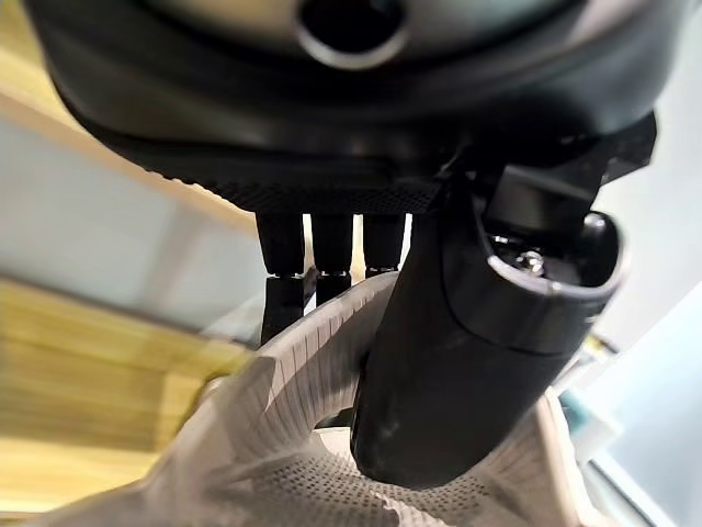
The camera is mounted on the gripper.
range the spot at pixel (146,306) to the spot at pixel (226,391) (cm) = 46.0
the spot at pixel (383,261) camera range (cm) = 14.6
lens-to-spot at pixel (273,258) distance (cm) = 14.1
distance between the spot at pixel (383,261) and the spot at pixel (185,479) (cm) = 10.2
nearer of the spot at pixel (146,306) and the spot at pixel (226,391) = spot at pixel (226,391)
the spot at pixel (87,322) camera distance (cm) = 42.1
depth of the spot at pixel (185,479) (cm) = 6.9
